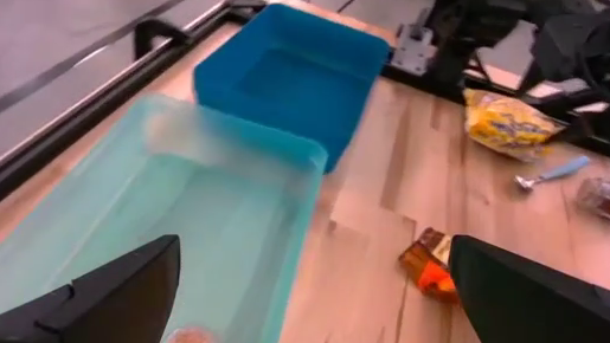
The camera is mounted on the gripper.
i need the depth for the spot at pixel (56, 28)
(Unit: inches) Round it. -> That's 81 in.
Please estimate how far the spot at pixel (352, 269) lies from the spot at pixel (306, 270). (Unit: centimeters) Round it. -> They're about 4 cm apart.
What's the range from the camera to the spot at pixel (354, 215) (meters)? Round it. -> Somewhere near 0.40 m.
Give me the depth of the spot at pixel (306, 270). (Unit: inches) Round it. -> Estimated at 13 in.
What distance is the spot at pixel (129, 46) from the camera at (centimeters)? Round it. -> Estimated at 208 cm.
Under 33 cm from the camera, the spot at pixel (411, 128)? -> No
